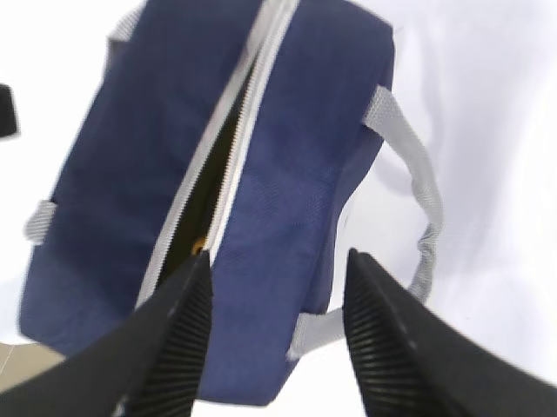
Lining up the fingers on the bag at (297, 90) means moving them 10 millimeters to the right and 40 millimeters up.
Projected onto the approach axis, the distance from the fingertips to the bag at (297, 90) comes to 70 millimeters.
